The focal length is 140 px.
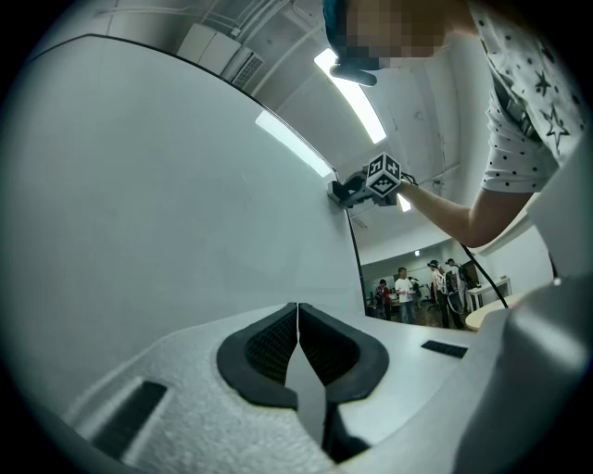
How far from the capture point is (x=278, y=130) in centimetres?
37.4

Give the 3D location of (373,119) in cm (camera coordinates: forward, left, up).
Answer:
(120.7, -87.8, 132.6)

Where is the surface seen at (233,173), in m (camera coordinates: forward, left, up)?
(0.206, 0.103, 0.101)

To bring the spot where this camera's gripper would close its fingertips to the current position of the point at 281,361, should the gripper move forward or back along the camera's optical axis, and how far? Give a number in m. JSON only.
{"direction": "back", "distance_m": 0.033}

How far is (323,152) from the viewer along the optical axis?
2.30 m

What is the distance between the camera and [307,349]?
0.282ft

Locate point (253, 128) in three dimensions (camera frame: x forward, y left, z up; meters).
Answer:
(0.287, 0.108, 0.265)

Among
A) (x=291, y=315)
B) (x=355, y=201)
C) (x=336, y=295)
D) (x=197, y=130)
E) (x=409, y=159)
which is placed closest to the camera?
(x=291, y=315)

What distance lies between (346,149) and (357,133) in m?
0.34

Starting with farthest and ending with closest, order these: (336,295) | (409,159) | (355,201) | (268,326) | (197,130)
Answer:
(409,159) > (355,201) > (336,295) > (197,130) > (268,326)

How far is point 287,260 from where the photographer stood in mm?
227

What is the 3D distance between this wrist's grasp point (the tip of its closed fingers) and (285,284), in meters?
0.10

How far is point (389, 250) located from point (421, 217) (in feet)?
4.74

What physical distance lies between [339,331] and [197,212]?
184mm

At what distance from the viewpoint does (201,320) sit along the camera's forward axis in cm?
11.3

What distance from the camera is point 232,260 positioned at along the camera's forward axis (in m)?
0.16

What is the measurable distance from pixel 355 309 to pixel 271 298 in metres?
0.27

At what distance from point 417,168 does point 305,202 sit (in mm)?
3528

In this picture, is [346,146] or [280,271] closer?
[280,271]

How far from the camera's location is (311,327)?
83mm

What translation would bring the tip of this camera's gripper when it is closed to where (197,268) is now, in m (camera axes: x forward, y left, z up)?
(0.020, 0.115, 0.017)

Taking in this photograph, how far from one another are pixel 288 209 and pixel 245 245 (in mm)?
126

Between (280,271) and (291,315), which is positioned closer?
(291,315)

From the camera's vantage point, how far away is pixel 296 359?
0.17 m

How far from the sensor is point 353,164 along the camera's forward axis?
2.50 meters

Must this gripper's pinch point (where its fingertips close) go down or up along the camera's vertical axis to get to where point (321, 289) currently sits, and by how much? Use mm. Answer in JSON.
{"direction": "down", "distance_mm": 54}

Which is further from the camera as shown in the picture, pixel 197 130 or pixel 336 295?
pixel 336 295
